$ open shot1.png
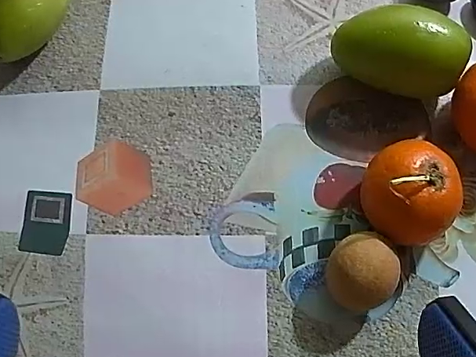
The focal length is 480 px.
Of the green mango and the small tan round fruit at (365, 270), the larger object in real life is the green mango.
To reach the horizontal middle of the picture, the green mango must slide left.
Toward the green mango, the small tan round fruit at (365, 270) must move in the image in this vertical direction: up.
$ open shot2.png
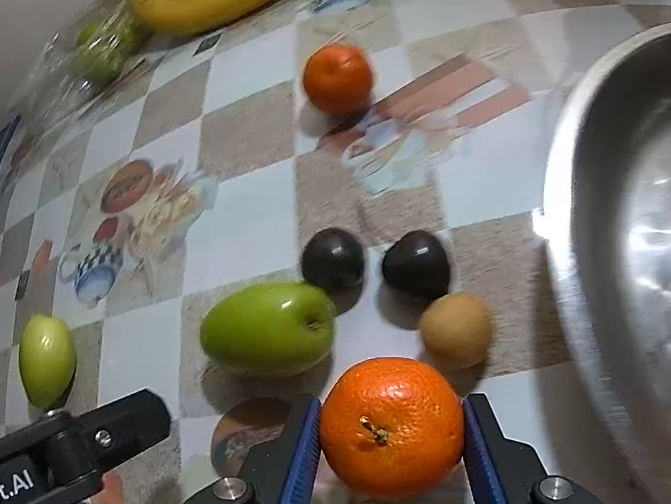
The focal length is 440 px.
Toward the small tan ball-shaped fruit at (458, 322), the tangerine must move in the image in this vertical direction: up.
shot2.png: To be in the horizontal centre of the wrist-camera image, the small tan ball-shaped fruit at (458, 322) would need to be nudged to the left.
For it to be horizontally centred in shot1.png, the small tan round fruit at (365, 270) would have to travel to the left.
